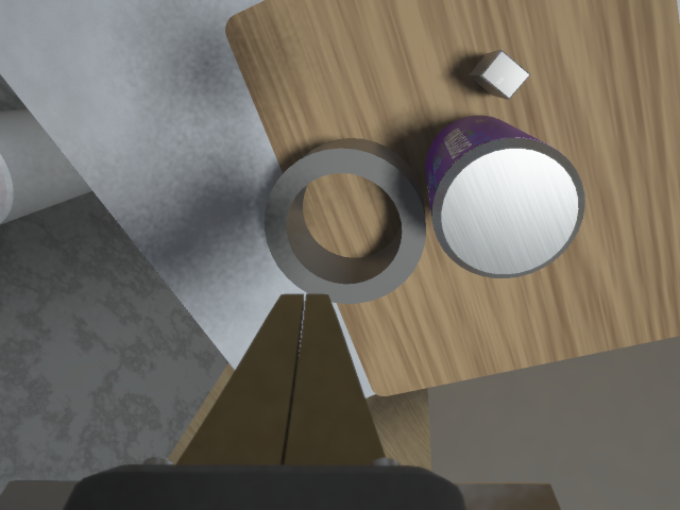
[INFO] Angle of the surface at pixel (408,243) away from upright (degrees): 90°
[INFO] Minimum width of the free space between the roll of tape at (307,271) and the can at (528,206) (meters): 0.006 m
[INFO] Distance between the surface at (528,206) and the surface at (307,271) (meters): 0.156 m
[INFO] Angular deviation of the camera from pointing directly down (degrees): 23°
